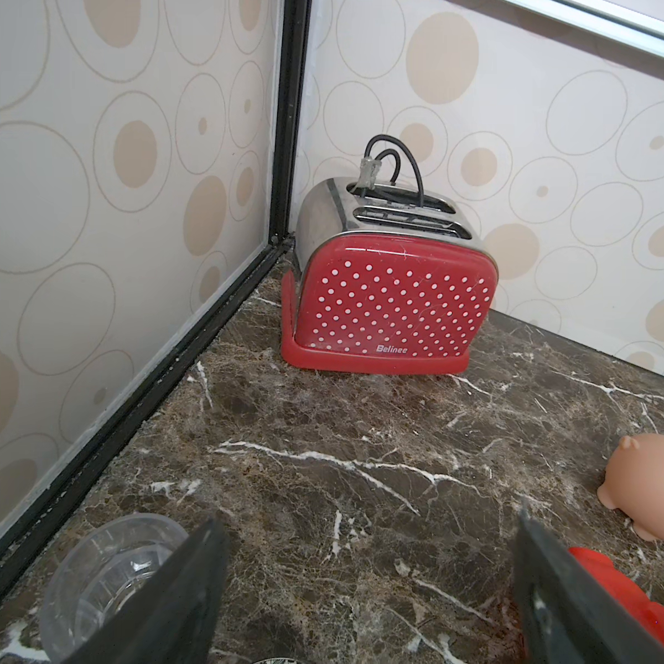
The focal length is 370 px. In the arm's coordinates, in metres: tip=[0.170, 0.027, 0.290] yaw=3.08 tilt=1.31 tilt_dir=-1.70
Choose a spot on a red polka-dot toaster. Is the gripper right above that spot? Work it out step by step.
Red polka-dot toaster: at (393, 299)
Where the gripper would land: below the picture
Offset right in the picture: about 0.070 m
Offset up in the picture: about 0.313 m
Picture right, in the arm's axes = (cos(yaw), sin(yaw)) = (cos(3.08), sin(3.08)) = (-0.998, 0.062)
Picture up, in the arm's axes = (-sin(yaw), cos(yaw)) = (-0.062, -0.998)
Move = offset right * picture right + offset up * picture up = 0.070 * (-0.998, 0.062) + 0.313 * (-0.062, -0.998) = (-0.089, -0.308) m
Goal = tip + move = (0.170, 0.027) + (-0.089, -0.308) = (0.081, -0.281) m
Length of the move = sqrt((-0.089)^2 + (-0.308)^2) = 0.321 m
Lined up (within 0.02 m)? 0.321 >= 0.02, so no
